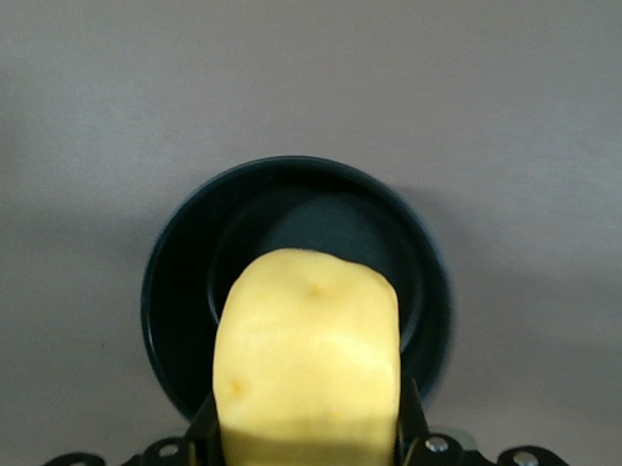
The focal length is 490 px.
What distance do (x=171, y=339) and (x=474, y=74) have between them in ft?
0.869

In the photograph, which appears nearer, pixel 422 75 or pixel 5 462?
pixel 422 75

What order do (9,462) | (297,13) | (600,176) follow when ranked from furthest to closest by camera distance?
(9,462)
(297,13)
(600,176)

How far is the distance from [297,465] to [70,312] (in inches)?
12.19

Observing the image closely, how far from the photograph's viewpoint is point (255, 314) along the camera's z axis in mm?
133

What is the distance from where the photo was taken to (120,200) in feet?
1.220

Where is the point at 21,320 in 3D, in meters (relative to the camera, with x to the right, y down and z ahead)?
(-0.221, 0.068, 0.389)

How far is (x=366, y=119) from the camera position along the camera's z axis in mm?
340

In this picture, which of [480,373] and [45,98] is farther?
[45,98]

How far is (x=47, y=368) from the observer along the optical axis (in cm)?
38.8

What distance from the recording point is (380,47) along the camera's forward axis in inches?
13.21

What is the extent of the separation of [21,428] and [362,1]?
1.351 feet

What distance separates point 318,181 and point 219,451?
0.767 feet

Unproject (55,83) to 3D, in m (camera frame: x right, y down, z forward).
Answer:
(-0.190, -0.112, 0.375)

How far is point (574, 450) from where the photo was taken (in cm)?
32.9

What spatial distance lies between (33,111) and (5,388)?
21.5 cm

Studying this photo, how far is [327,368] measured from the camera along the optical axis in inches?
5.01

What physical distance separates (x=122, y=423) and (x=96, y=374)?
0.139 feet

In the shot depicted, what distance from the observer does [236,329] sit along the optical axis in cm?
13.3

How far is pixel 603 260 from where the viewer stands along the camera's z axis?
1.048ft

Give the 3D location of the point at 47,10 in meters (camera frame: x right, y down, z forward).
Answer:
(-0.196, -0.166, 0.372)

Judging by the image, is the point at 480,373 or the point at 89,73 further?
the point at 89,73

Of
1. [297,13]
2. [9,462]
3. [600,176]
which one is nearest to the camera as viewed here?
[600,176]
